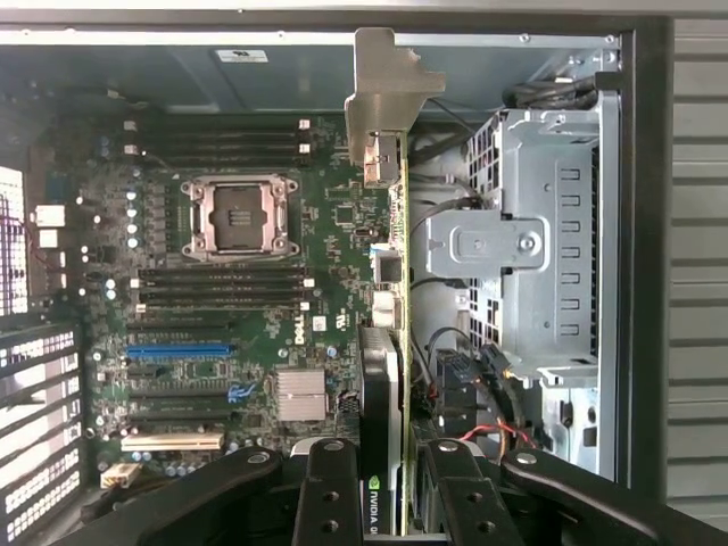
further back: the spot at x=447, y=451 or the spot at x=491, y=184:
the spot at x=491, y=184
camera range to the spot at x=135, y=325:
15.5 in
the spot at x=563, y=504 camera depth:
3.5 in
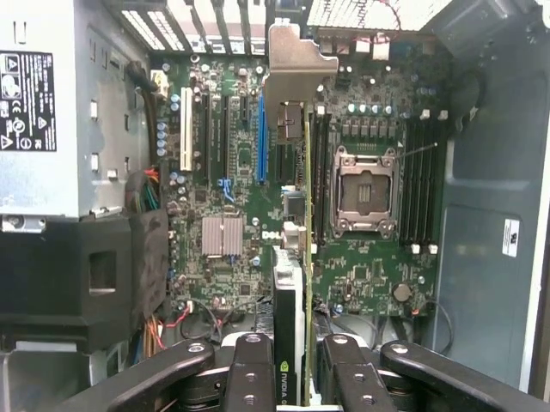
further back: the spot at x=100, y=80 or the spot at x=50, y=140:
the spot at x=100, y=80
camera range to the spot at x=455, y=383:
3.3 in
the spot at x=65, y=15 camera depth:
8.5 in
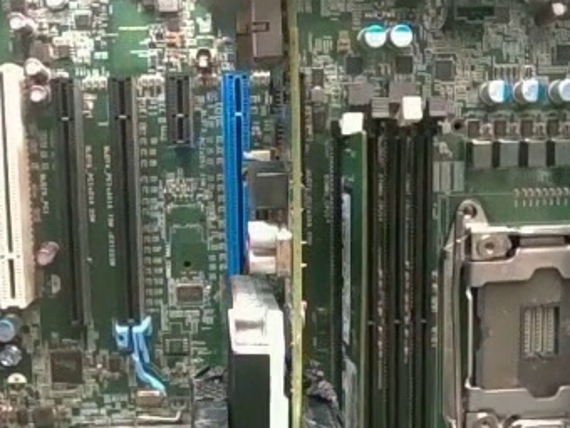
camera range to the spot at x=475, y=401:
10.3 in
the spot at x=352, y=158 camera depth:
8.9 in
